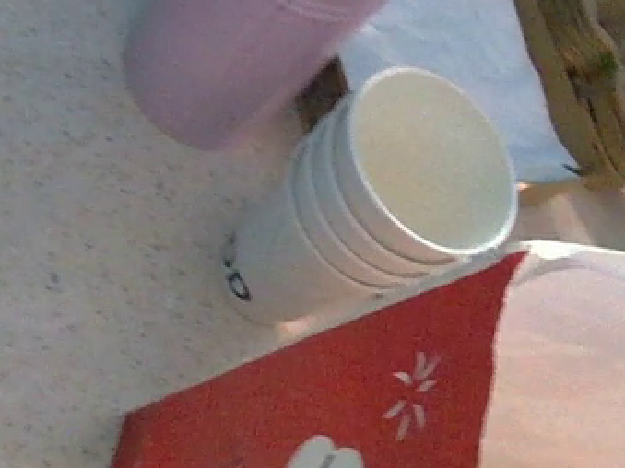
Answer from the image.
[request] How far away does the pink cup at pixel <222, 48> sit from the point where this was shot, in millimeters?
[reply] 363 mm
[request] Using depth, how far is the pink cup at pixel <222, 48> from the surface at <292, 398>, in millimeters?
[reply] 220 mm
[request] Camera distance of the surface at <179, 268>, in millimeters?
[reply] 404 mm
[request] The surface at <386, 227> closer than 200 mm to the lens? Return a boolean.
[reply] false
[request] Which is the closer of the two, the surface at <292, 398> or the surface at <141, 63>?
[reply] the surface at <292, 398>
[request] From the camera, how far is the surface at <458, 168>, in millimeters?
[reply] 335 mm
